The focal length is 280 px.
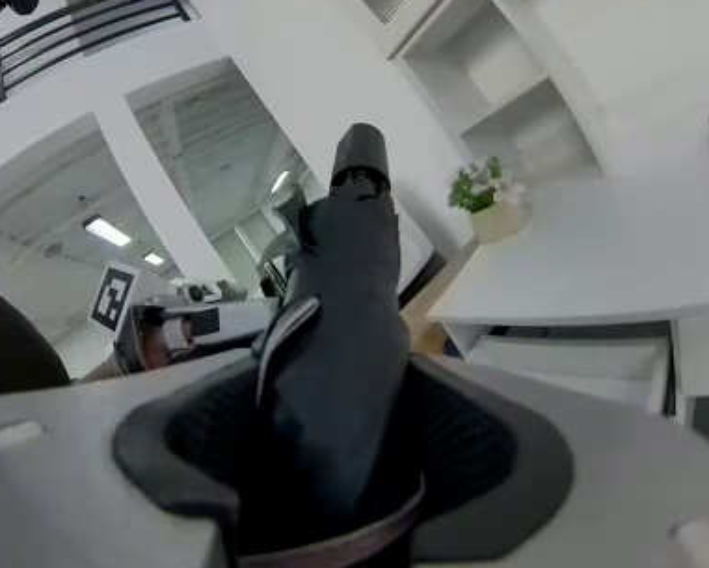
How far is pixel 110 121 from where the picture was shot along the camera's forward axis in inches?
45.93

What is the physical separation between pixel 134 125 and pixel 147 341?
181.9cm

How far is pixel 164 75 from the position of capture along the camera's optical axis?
4.238ft

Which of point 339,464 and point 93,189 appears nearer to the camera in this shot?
point 339,464

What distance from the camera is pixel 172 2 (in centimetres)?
137.8

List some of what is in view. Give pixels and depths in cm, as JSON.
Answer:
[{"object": "umbrella", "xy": [339, 317], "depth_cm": 10.9}]

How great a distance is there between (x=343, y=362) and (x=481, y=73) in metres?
0.96

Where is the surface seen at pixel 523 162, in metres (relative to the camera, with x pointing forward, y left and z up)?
(0.772, -0.554, 0.362)

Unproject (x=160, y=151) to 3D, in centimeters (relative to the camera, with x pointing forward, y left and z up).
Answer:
(230.7, 202.2, 127.6)

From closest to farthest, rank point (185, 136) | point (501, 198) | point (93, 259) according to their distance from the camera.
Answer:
point (501, 198), point (185, 136), point (93, 259)

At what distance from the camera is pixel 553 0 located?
389 mm

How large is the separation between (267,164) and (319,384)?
4828 millimetres

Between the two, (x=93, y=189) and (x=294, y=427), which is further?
(x=93, y=189)

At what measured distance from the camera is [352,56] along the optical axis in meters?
0.94

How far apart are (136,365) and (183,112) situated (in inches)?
111.70

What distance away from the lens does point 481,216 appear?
0.61 m

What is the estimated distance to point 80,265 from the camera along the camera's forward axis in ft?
10.55

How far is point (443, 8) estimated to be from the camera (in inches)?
16.15
